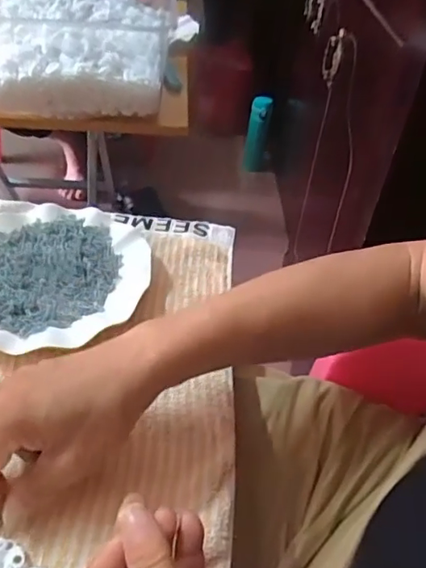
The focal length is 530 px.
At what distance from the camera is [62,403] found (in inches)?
12.56

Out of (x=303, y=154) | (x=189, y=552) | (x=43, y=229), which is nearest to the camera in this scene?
(x=189, y=552)

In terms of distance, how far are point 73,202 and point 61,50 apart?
2.653ft

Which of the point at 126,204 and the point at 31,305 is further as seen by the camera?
the point at 126,204

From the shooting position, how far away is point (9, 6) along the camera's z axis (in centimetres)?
77.7

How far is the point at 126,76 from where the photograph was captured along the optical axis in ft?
2.401

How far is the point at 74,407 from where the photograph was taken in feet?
1.057

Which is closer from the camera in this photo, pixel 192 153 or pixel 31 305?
pixel 31 305

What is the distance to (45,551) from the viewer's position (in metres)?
0.341

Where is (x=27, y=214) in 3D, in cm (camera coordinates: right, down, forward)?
(-19.3, -7.3, 54.5)

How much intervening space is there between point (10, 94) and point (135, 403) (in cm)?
53.4

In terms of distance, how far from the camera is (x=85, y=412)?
12.80 inches

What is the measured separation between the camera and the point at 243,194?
1.548 metres

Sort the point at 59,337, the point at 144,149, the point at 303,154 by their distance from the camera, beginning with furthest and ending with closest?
the point at 303,154 → the point at 144,149 → the point at 59,337

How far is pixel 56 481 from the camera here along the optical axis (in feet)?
1.105

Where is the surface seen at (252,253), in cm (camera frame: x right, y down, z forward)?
(10.1, -8.3, 137.1)

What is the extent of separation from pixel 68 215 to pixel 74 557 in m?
0.322

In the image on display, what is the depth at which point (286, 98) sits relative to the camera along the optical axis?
58.66 inches

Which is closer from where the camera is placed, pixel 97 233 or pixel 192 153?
pixel 97 233

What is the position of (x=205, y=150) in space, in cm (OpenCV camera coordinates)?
(-2.2, -37.7, 146.5)

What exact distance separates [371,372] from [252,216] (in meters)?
1.016

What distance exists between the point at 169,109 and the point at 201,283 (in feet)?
1.377

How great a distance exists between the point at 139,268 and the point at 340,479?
0.257 metres
